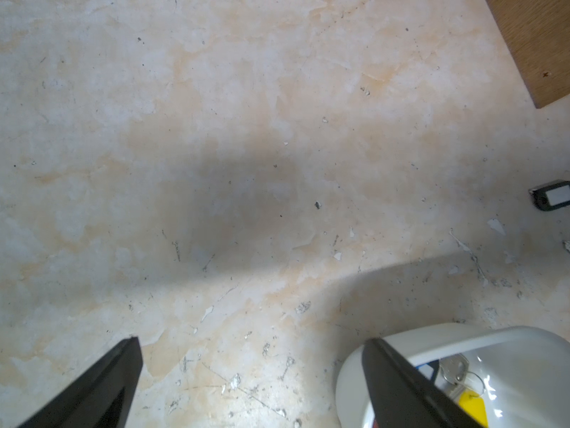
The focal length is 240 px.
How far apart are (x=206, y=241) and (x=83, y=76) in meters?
0.185

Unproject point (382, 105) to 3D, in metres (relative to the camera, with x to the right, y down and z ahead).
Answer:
(0.096, -0.102, 0.254)

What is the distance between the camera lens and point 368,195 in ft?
0.769

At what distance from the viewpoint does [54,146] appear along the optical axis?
0.188 metres

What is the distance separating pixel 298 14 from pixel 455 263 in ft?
0.913

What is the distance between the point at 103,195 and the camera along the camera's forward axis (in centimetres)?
18.9

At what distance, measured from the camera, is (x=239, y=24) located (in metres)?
0.240

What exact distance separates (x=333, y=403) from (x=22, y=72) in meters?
0.383

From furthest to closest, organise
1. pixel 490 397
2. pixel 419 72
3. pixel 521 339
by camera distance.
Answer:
pixel 419 72
pixel 490 397
pixel 521 339

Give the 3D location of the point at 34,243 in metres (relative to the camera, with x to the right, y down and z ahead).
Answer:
(-0.205, 0.022, 0.173)

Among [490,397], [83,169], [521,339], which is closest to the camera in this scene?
[521,339]

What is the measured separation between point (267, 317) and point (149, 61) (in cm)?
24.6

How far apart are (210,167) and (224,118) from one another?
0.048 meters

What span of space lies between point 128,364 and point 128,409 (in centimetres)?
1.6

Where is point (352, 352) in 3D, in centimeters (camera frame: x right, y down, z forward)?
(5.4, 10.8, 20.6)

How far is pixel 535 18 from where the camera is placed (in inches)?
10.67

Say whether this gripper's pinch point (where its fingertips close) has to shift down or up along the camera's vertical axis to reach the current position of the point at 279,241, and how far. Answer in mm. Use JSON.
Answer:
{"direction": "up", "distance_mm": 27}

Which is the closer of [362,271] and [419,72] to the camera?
[362,271]

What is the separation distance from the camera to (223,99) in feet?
0.734

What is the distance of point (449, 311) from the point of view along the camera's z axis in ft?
0.754

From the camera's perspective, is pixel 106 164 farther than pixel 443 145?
No

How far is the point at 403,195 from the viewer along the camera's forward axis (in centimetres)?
24.1

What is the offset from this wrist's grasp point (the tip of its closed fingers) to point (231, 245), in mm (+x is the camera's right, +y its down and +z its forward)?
(-37, -25, 108)

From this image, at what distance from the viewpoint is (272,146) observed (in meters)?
0.225

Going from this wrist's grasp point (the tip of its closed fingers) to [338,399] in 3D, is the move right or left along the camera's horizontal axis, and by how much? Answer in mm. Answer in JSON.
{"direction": "right", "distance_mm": 51}

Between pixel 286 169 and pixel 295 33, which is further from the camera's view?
pixel 295 33

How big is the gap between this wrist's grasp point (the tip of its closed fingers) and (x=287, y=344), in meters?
0.116
